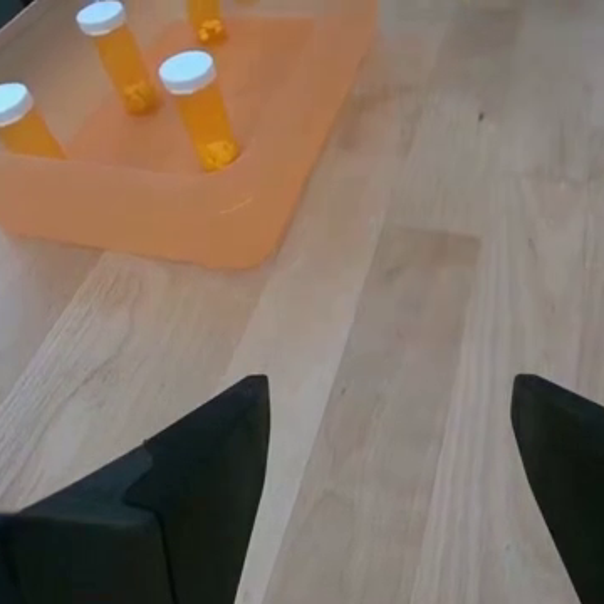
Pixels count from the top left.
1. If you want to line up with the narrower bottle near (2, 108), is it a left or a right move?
left
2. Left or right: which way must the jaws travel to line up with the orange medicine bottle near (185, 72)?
left
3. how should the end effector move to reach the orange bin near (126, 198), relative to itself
left by 4.1 inches, then up by 0.8 inches, then forward by 5.3 inches
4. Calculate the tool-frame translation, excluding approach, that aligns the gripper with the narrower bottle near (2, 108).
left by 6.9 inches, then up by 2.2 inches
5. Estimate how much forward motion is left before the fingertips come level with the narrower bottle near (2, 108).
7.0 inches
